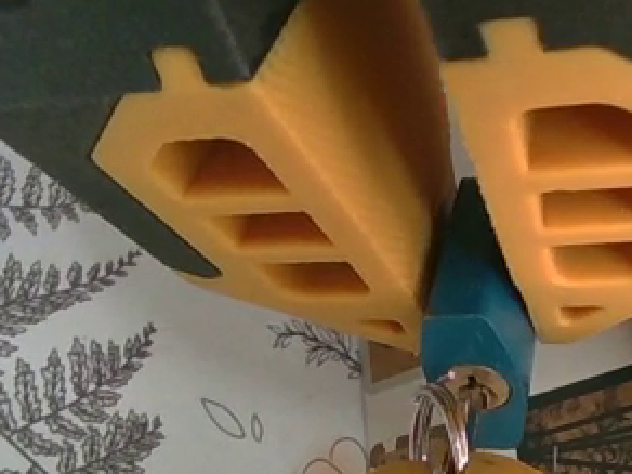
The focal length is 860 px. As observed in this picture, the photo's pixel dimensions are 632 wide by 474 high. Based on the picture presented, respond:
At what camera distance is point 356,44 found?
3.05 inches

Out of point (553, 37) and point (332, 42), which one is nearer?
point (553, 37)

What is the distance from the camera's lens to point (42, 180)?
0.142 m

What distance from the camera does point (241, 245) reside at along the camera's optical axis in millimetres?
86

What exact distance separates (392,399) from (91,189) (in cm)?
9.6

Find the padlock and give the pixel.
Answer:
(468, 295)

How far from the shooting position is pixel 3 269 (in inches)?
5.27

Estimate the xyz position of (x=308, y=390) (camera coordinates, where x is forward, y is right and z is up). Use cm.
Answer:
(15.6, -0.1, -2.7)

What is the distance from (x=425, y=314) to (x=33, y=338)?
67mm

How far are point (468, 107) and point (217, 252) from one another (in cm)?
3.5

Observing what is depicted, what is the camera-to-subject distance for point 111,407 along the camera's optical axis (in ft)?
0.445

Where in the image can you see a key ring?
(436, 425)

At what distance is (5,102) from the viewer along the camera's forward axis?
0.226 feet

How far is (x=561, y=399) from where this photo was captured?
0.120m

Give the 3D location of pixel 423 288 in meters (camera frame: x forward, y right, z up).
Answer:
(0.095, 0.012, -0.006)

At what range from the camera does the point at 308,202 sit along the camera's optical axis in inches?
3.02

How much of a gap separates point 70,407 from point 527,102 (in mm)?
96

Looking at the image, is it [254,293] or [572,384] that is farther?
[572,384]

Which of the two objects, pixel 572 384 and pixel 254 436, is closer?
pixel 572 384
